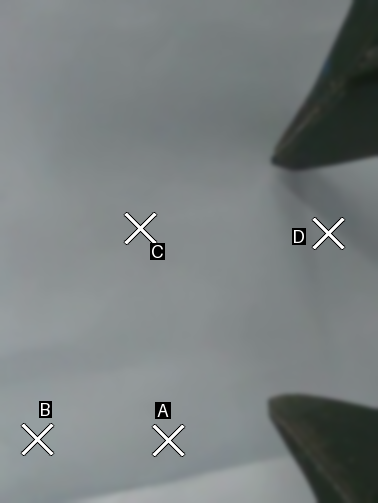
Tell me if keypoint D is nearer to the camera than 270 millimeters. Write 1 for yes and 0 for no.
1
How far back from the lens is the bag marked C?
approx. 156 millimeters
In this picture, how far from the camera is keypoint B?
approx. 171 millimeters
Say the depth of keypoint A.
approx. 178 millimeters
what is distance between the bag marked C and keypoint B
approx. 81 millimeters
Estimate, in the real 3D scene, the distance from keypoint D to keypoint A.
approx. 92 millimeters
